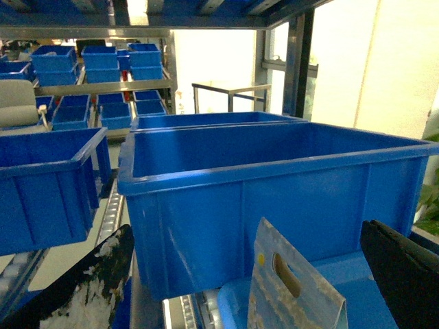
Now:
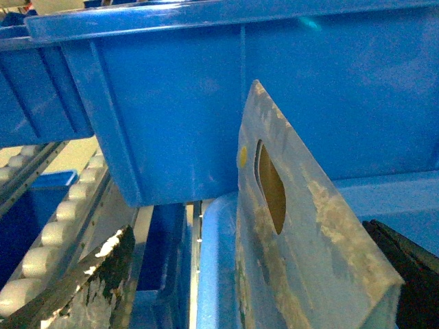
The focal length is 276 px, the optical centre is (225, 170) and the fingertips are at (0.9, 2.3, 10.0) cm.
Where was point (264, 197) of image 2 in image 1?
[282, 281]
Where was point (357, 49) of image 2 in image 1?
[305, 185]
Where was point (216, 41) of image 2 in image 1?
[228, 188]
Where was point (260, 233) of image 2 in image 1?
[283, 300]
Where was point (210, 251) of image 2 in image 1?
[231, 326]
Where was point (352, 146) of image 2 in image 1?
[307, 241]
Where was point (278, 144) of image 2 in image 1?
[290, 256]
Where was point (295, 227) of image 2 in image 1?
[307, 292]
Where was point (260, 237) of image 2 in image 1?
[283, 302]
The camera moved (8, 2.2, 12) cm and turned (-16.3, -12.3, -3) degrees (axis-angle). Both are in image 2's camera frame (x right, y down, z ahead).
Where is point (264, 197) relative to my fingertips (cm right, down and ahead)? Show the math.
In image 1: (282, 281)
Lens distortion: small
Without the rotation = (282, 281) rotated by (16.3, 12.3, 3) degrees = (337, 205)
Shift in x = 337 - 264 = 73 px
Pixels from centre = 337 - 225 = 112 px
Depth = (focal length · move right - pixels from centre · move ahead) / shift = (276 · 8 - 112 · 12) / 73 = (2208 - 1344) / 73 = 864 / 73 = 11.8 cm
Right of the camera = (x - centre x) · depth / focal length = (264 - 225) · 11.8 / 276 = 1.7 cm
Down from the camera = (y - centre y) · depth / focal length = (197 - 170) · 11.8 / 276 = 1.2 cm
Offset = (right, down, depth) - fingertips = (1.7, 1.2, 11.8) - (0.9, 2.3, 10.0) = (0.8, -1.1, 1.8) cm
Between the fingers? no
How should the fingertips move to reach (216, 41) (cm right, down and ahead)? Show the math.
In image 1: (228, 188)
Lens distortion: small
Without the rotation = (228, 188) rotated by (16.3, 12.3, 3) degrees = (291, 109)
Shift in x = 291 - 216 = 75 px
Pixels from centre = 291 - 225 = 66 px
Depth = (focal length · move right - pixels from centre · move ahead) / shift = (276 · 8 - 66 · 12) / 75 = (2208 - 792) / 75 = 1416 / 75 = 18.9 cm
Right of the camera = (x - centre x) · depth / focal length = (216 - 225) · 18.9 / 276 = -0.6 cm
Down from the camera = (y - centre y) · depth / focal length = (41 - 170) · 18.9 / 276 = -8.8 cm
Offset = (right, down, depth) - fingertips = (-0.6, -8.8, 18.9) - (0.9, 2.3, 10.0) = (-1.5, -11.1, 8.9) cm
Between the fingers? no
